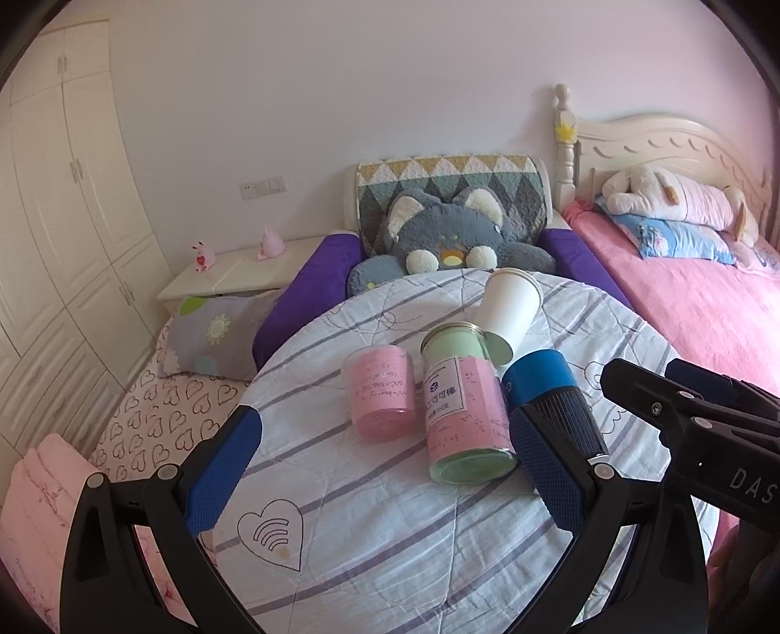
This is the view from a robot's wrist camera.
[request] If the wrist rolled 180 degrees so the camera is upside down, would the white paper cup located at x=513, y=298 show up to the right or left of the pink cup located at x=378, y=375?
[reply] Left
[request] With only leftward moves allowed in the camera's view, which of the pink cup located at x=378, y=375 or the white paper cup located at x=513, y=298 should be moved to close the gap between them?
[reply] The white paper cup
